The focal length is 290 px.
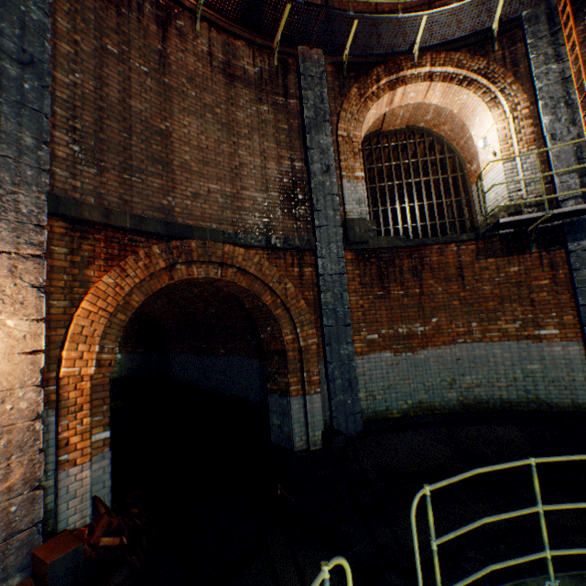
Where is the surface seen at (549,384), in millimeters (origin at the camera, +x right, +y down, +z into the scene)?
(5568, 1975, 6352)

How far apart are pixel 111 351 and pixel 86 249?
1.52 metres

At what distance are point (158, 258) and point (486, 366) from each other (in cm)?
729

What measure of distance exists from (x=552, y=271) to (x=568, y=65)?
14.9 feet

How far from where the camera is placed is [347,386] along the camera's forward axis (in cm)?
641

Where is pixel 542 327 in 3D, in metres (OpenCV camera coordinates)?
(5.52, 0.76, 6.48)

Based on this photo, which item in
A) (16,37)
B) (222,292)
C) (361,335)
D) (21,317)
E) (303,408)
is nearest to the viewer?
(21,317)

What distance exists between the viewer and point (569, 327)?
6.29 metres

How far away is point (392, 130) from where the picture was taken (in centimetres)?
1033

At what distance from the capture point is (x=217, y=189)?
235 inches

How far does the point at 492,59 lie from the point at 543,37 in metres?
0.97

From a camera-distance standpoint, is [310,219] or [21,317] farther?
[310,219]

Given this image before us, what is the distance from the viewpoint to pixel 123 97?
16.3 feet

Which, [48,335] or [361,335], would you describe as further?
[361,335]

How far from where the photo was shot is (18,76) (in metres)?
3.68

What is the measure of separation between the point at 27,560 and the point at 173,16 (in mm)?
8930

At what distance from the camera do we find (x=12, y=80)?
11.9 feet

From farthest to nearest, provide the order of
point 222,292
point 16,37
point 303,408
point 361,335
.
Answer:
point 222,292
point 361,335
point 303,408
point 16,37

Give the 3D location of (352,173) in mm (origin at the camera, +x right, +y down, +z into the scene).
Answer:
(1458, -2950, 7234)

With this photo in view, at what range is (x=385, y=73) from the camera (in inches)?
301

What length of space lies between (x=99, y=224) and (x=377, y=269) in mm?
5675

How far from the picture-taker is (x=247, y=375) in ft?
29.4

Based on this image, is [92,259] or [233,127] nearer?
[92,259]
